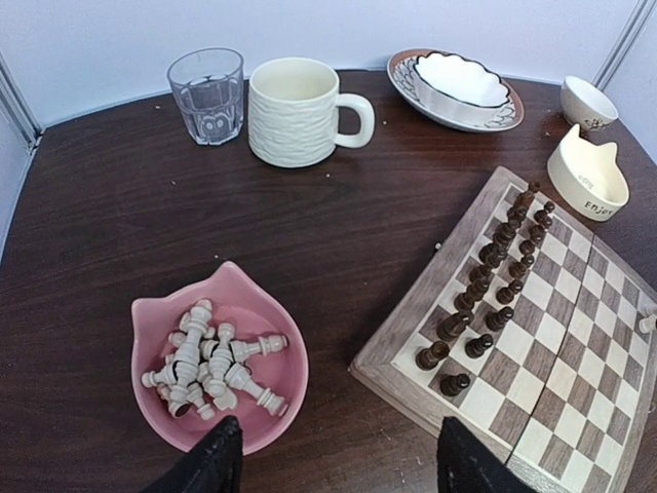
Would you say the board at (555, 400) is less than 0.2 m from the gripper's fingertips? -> no
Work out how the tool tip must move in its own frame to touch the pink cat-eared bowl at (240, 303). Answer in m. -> It's 0.078 m to the left, 0.053 m down and 0.158 m forward.
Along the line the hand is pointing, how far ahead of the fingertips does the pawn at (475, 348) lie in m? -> I'd say 0.130 m.
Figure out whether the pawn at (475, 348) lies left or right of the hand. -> From what I can see, right.
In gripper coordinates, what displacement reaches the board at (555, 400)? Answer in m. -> Using the gripper's own axes, the move from the fingertips to the board at (555, 400) is 0.180 m to the right, 0.119 m down and 0.102 m forward.
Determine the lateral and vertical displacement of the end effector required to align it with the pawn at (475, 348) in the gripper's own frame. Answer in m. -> Aligning the claw with the pawn at (475, 348) in the gripper's frame takes 0.102 m to the right and 0.076 m down.
